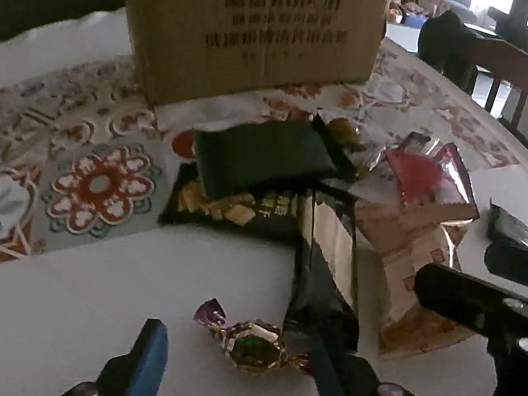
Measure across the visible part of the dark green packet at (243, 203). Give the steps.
True span ≈ 7.4 cm
Edges: (171, 192), (296, 212)
Span in the image = √((296 − 171)² + (212 − 192)²) = 127 px
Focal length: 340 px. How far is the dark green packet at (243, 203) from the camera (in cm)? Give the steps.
Distance = focal length × true span / span in the image = 340 × 7.4 / 127 = 19.8 cm
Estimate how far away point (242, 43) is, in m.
0.246
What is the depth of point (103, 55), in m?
0.361
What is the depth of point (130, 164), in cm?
22.3
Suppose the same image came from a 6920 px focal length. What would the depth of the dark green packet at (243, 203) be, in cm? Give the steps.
Distance = focal length × true span / span in the image = 6920 × 7.4 / 127 = 403.2 cm
